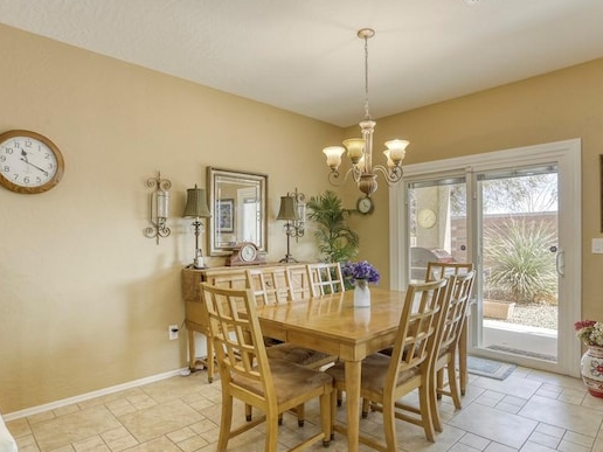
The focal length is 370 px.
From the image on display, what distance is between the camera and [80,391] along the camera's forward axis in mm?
2975

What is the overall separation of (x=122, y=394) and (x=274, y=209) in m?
2.33

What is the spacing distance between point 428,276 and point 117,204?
9.16 ft

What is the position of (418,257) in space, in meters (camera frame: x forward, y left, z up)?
(4.36, -1.43, -0.39)

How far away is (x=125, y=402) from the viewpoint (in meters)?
2.92

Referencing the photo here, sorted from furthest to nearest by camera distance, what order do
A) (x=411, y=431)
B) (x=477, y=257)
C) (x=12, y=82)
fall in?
(x=477, y=257) > (x=12, y=82) > (x=411, y=431)

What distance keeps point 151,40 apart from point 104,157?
101 cm

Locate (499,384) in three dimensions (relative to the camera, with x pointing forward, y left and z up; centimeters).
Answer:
(302, -170, -137)

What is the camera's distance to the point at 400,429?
7.78ft

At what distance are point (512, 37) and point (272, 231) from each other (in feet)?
9.58

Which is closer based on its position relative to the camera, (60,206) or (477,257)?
(60,206)

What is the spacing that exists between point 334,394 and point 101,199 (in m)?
2.42

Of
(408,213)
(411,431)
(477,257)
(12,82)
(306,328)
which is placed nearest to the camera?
(306,328)

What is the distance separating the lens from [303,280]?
3.35 meters

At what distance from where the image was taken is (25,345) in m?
2.76

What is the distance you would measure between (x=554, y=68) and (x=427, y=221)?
75.3 inches

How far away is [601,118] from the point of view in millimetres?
3025

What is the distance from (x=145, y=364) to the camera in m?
3.32

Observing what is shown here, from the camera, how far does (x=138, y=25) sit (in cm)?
271

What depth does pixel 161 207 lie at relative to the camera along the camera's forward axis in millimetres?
3397

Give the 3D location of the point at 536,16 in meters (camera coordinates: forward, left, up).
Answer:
(2.47, -1.63, 1.45)

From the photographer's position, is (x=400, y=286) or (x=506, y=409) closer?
(x=506, y=409)
